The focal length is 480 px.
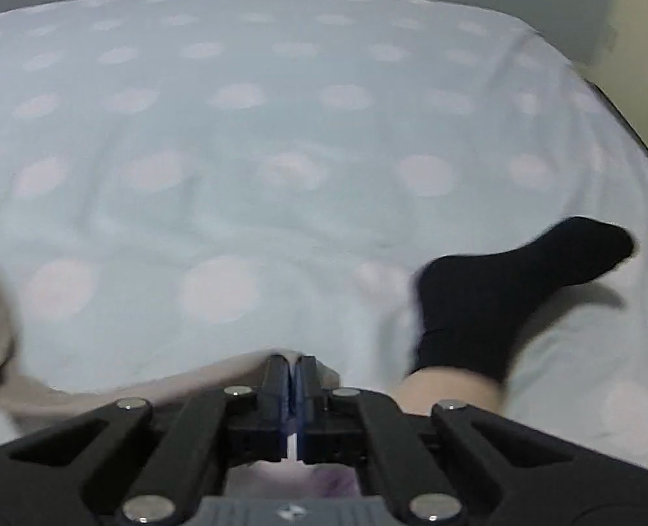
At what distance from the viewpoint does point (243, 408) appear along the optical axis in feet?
0.316

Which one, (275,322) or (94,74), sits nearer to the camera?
(275,322)

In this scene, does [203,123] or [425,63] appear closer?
[203,123]

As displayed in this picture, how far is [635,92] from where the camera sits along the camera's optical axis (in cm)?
146.1

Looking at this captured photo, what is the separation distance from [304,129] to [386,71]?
203 millimetres

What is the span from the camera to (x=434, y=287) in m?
0.404

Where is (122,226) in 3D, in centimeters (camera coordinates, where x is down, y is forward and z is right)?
(-3.4, 44.1, -19.4)

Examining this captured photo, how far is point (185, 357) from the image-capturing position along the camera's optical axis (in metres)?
0.359

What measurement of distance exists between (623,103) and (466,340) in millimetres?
1728

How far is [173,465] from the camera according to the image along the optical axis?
6.6 cm

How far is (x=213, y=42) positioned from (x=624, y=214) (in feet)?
2.130

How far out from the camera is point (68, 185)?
0.472 meters

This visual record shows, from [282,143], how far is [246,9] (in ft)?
1.479

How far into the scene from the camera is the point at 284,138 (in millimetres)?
548

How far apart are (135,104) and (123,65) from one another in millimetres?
131

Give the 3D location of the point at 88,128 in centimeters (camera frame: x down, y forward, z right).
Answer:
(-16.8, 54.1, -29.3)

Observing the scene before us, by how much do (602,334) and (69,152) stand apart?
1.984ft

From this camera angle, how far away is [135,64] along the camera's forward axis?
657 millimetres

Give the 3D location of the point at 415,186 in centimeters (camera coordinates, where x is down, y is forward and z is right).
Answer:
(-8.1, 50.7, 9.8)

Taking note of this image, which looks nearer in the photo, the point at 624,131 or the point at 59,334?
the point at 59,334

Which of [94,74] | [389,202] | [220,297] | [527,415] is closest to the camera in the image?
[527,415]

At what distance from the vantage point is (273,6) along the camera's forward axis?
832 millimetres

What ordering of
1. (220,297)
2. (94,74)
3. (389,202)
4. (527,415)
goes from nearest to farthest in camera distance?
(527,415), (220,297), (389,202), (94,74)
